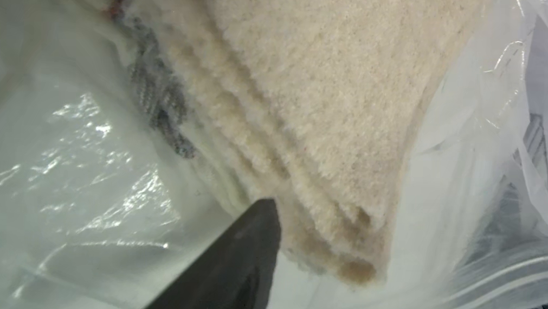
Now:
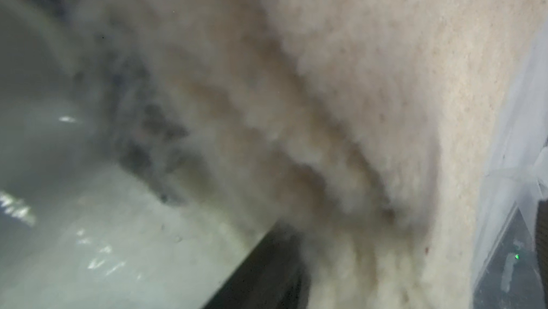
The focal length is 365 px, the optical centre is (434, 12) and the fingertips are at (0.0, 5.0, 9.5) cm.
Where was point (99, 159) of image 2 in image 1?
[141, 127]
